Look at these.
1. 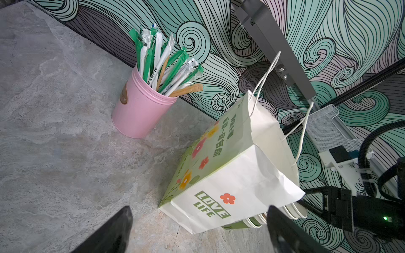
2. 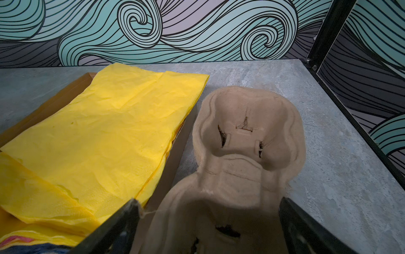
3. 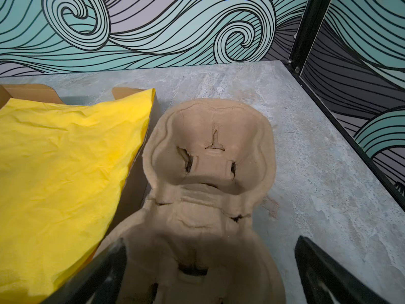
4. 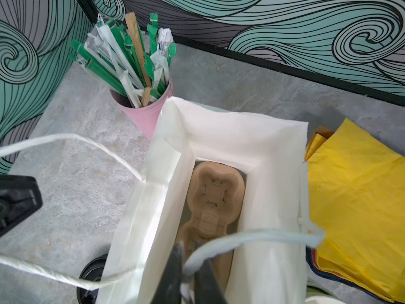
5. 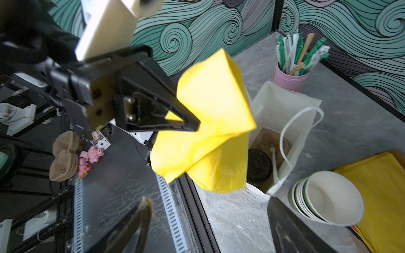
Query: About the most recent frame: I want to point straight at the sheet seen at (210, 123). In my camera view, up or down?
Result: up
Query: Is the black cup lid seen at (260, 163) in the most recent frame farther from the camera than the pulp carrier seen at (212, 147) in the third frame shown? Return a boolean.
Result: true
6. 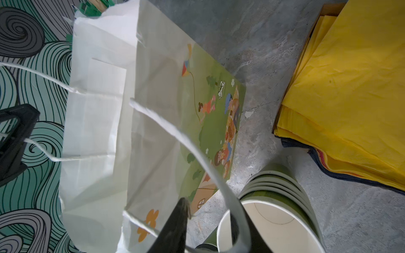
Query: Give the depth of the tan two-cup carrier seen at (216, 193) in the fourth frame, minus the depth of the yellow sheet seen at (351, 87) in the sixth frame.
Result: 5.2 inches
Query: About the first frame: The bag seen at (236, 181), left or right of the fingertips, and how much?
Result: 2.2 inches to the right
